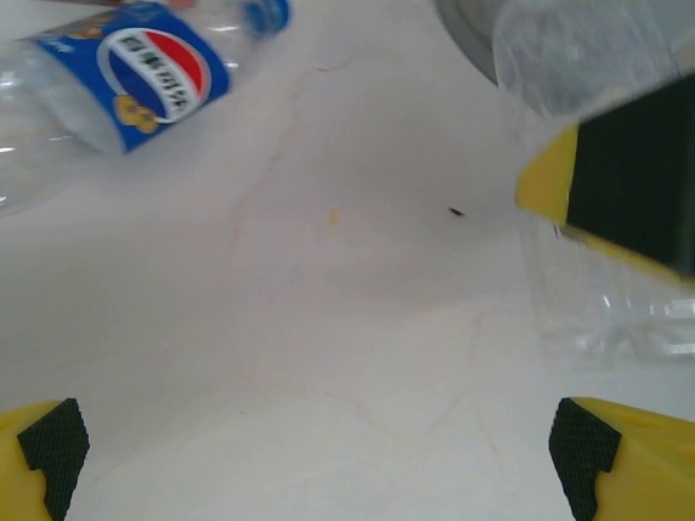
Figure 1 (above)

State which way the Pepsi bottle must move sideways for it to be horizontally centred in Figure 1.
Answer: right
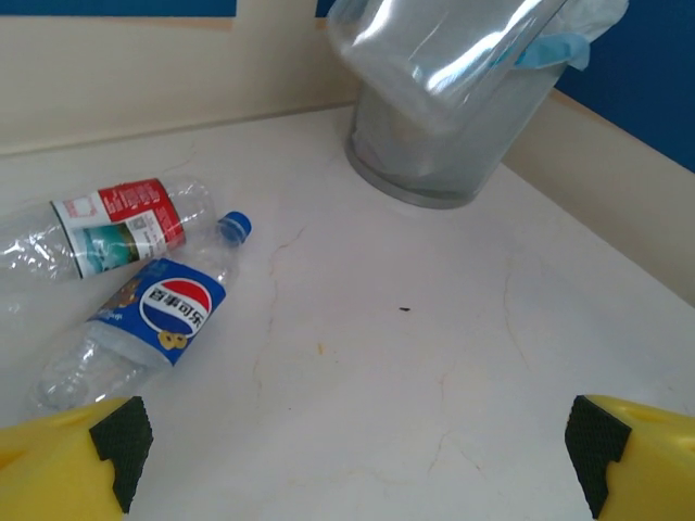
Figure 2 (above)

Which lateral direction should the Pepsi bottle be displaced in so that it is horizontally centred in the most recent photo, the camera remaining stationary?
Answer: right
